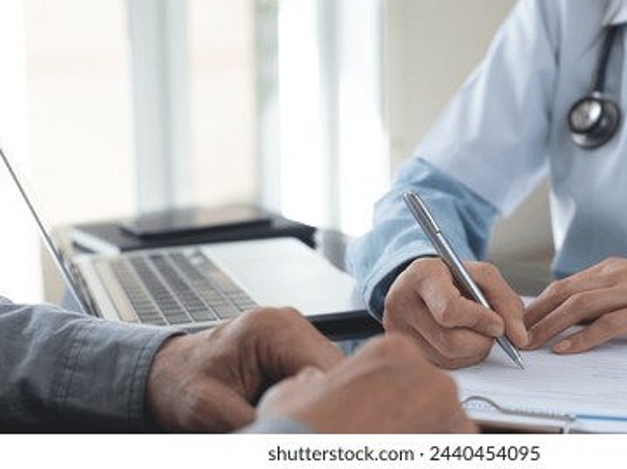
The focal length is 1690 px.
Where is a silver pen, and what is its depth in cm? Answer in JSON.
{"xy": [454, 264], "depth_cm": 109.8}
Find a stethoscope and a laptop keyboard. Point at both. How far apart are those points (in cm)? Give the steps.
Stethoscope: pixel (596, 105), depth ≈ 145.6 cm
Laptop keyboard: pixel (179, 288), depth ≈ 129.1 cm
Difference across the image ≈ 36.9 cm
Depth difference = 145.6 − 129.1 = 16.5 cm
Distance = √(difference across the image² + depth difference²) = √(36.9² + 16.5²) = 40.4 cm
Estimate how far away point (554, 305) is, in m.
1.127
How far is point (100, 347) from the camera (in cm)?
98.7
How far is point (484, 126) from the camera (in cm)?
150.7
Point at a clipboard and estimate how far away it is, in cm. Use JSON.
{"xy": [617, 379], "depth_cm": 101.7}
